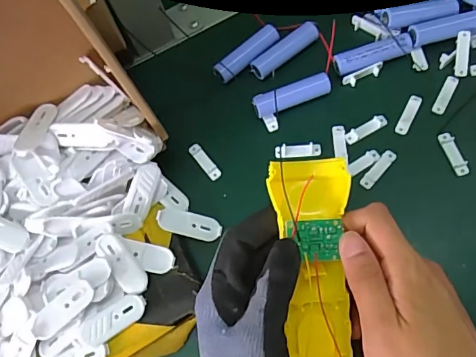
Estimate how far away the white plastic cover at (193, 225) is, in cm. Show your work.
Edges: (156, 215), (221, 232)
True span ≈ 5.2 cm
Span in the image = √((221 - 156)² + (232 - 215)²) = 67 px
Focal length ≈ 450 px
Depth = focal length × true span / span in the image = 450 × 5.2 / 67 = 34.9 cm
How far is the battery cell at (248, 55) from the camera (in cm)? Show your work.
Edges: (218, 75), (276, 29)
True span ≈ 6.5 cm
Span in the image = √((276 - 218)² + (75 - 29)²) = 74 px
Depth = focal length × true span / span in the image = 450 × 6.5 / 74 = 39.5 cm
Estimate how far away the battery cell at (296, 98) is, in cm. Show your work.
Edges: (254, 108), (330, 80)
True span ≈ 6.7 cm
Span in the image = √((330 - 254)² + (108 - 80)²) = 81 px
Depth = focal length × true span / span in the image = 450 × 6.7 / 81 = 37.2 cm
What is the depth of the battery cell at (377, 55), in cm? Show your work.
Edges: (335, 67), (412, 40)
True span ≈ 6.9 cm
Span in the image = √((412 - 335)² + (67 - 40)²) = 82 px
Depth = focal length × true span / span in the image = 450 × 6.9 / 82 = 37.9 cm
